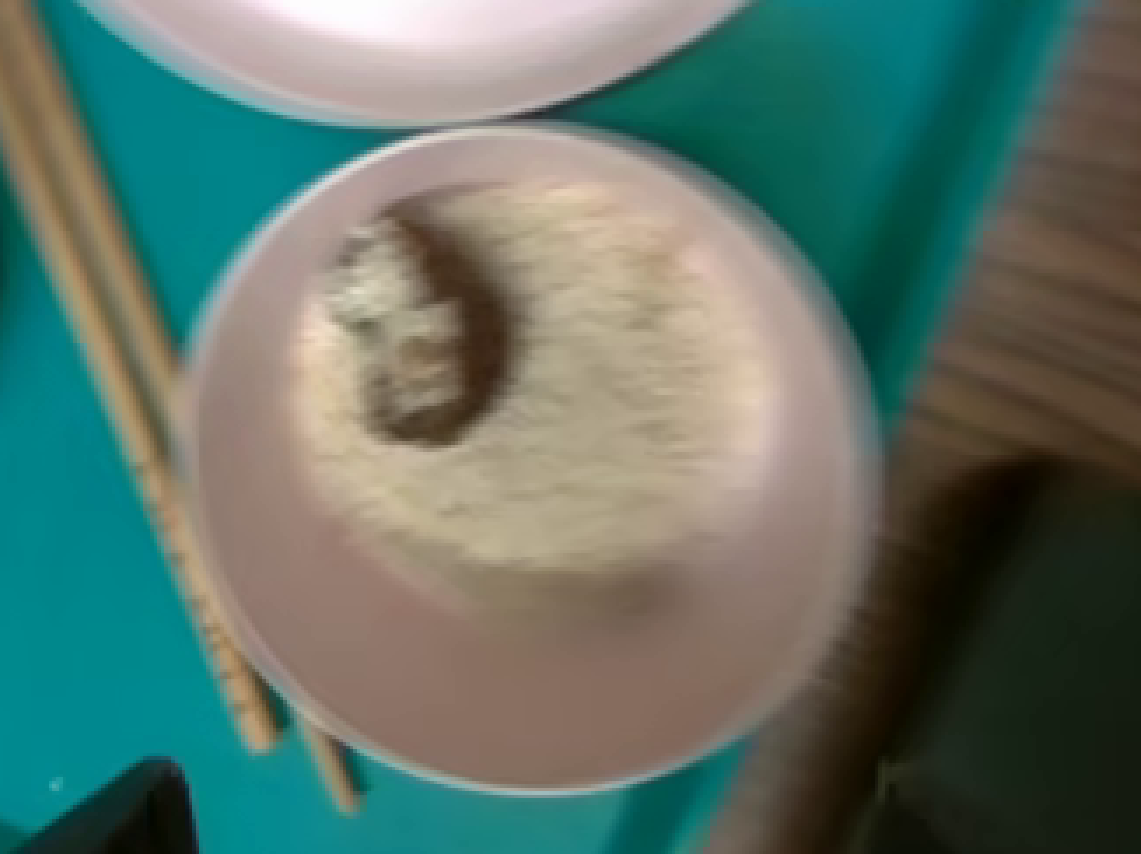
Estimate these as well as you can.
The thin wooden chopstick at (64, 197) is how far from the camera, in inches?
9.6 inches.
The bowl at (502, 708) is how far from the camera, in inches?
9.0 inches.
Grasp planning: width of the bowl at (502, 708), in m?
I'd estimate 0.125 meters.
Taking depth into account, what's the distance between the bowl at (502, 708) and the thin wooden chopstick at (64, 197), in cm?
About 14.3 centimeters, straight-line.
